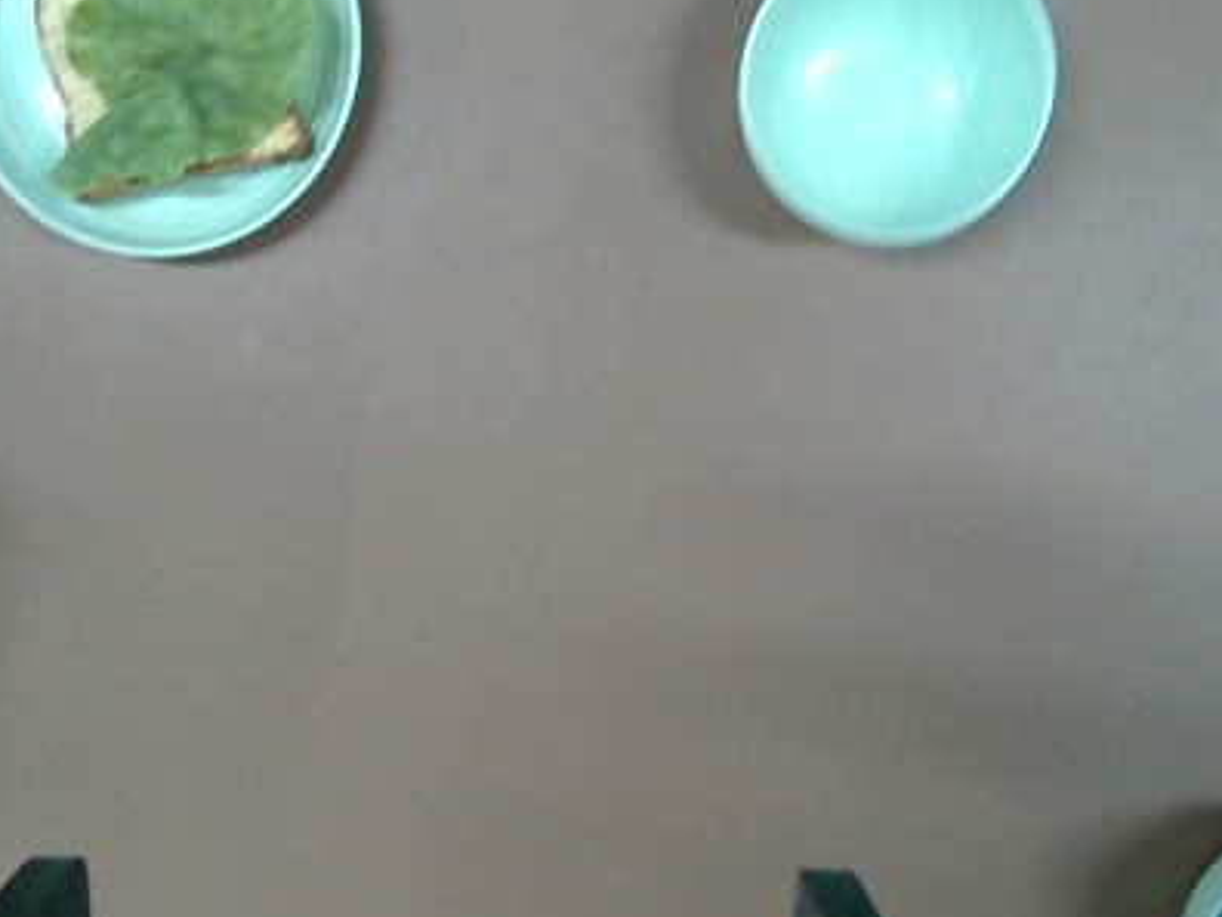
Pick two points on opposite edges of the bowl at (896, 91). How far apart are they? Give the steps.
True span ≈ 13.4 cm
Opposite edges: (742, 80), (1053, 80)
Apparent span = 1053 - 742 = 311 px
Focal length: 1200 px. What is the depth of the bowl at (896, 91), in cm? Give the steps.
Depth = focal length · true span / apparent span = 1200 · 13.4 / 311 = 51.7 cm
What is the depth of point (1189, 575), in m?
0.594
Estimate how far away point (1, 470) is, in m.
0.616
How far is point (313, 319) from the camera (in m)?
0.597
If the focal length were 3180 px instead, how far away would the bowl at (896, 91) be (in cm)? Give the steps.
Depth = focal length · true span / apparent span = 3180 · 13.4 / 311 = 137.0 cm
